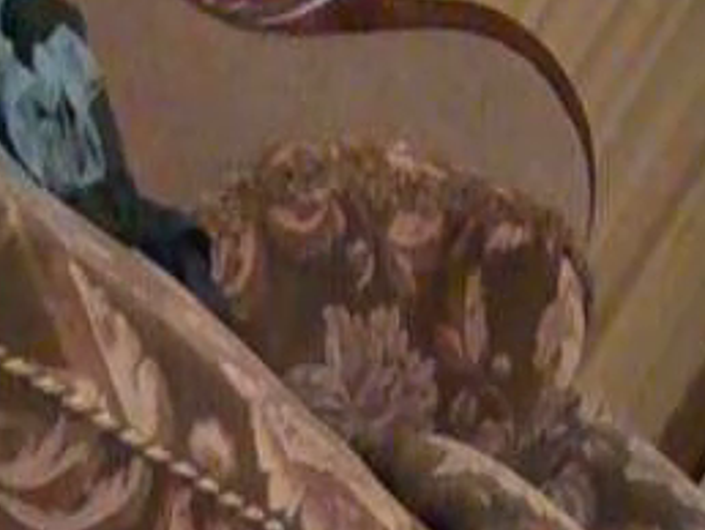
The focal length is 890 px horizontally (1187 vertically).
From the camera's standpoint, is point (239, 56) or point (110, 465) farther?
point (239, 56)

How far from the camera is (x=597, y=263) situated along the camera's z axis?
9.772 ft

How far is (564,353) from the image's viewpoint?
1.719 metres

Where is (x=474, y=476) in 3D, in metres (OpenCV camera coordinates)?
(0.168, 0.222, 1.232)

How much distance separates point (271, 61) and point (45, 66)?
21.60 inches

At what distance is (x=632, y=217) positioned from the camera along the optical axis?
9.635 feet

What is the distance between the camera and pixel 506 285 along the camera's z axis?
5.337 ft

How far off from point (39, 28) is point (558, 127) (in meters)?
1.200

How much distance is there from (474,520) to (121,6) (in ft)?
2.751

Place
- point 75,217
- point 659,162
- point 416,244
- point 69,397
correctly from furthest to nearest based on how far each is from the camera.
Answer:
1. point 659,162
2. point 416,244
3. point 75,217
4. point 69,397

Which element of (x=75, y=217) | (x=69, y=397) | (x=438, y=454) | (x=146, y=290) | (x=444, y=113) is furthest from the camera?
(x=444, y=113)

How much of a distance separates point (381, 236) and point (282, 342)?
0.226 metres

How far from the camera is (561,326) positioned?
5.628 feet

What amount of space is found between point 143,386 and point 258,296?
0.641 meters

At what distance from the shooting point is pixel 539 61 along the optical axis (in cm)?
199.2

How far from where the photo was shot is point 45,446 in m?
0.652

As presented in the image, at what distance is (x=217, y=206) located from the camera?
1364 mm

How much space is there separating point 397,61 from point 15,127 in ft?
2.881

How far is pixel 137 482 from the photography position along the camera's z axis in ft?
2.263

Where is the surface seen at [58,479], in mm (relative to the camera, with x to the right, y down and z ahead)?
(-225, 122, 660)

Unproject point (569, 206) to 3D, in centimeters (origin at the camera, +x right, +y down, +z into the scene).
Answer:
(48.3, -9.4, 204.0)

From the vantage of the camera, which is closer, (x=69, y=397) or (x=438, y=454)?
(x=69, y=397)

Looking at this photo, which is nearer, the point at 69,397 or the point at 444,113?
the point at 69,397
